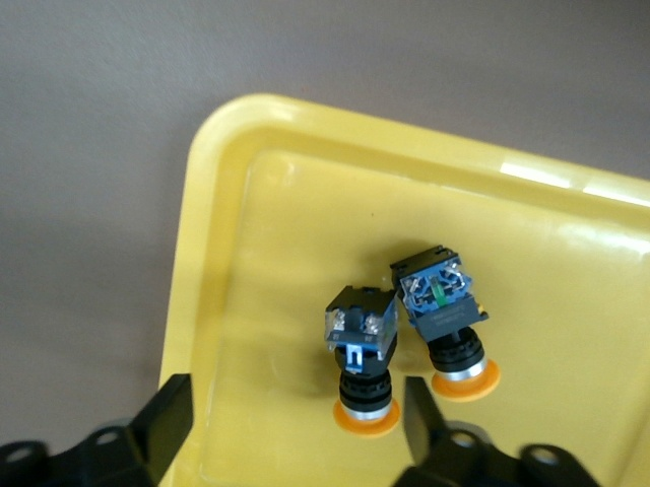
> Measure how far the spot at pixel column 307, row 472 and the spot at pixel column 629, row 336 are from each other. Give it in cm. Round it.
22 centimeters
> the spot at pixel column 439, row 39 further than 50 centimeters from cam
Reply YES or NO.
NO
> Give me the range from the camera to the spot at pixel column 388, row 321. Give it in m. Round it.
0.20 meters
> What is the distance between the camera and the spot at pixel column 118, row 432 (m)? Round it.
0.11 meters
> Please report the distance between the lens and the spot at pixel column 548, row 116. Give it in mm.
216 millimeters
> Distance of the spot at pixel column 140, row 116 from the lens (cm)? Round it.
21 centimeters
